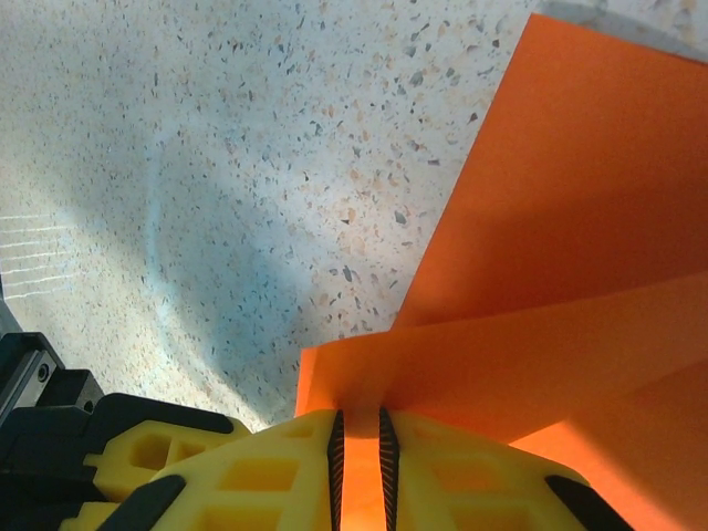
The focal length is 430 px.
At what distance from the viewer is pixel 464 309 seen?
0.351ft

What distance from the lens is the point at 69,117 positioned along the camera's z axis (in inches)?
10.79

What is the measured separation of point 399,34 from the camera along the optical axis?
108 millimetres

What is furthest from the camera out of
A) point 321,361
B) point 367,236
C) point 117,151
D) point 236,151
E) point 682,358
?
point 117,151

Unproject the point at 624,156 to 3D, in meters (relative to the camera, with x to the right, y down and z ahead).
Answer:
(0.049, -0.021, 0.078)

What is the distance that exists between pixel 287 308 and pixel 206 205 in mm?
61

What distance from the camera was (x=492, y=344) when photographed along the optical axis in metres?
0.078

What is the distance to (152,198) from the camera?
0.214 m

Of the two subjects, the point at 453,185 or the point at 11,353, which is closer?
the point at 453,185

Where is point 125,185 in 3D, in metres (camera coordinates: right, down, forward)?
(-0.125, -0.046, 0.233)

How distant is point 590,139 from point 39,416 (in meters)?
0.150

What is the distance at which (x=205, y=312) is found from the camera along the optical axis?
198 millimetres

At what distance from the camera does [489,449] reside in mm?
71

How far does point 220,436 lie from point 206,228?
90 millimetres

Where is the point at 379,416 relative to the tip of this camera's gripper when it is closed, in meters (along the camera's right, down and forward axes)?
(0.004, -0.005, -0.005)

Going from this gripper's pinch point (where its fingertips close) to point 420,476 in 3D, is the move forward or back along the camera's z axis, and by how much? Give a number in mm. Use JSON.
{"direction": "back", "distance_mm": 30}

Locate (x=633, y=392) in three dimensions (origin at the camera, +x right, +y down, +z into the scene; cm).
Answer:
(5.4, 2.4, 8.3)

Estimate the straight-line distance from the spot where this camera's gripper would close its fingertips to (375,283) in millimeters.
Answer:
46

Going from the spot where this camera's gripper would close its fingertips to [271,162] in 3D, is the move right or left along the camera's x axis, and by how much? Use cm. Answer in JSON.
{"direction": "left", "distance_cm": 3.0}

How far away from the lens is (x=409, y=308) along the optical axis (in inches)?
4.71

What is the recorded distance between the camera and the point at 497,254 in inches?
3.87

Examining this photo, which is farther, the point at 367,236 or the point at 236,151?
the point at 236,151

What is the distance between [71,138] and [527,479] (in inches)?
12.73

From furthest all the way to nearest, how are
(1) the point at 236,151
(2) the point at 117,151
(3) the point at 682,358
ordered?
(2) the point at 117,151 > (1) the point at 236,151 > (3) the point at 682,358

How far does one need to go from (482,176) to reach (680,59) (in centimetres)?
4.0

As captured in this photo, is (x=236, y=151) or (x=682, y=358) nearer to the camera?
(x=682, y=358)

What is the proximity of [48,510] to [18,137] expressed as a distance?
0.374m
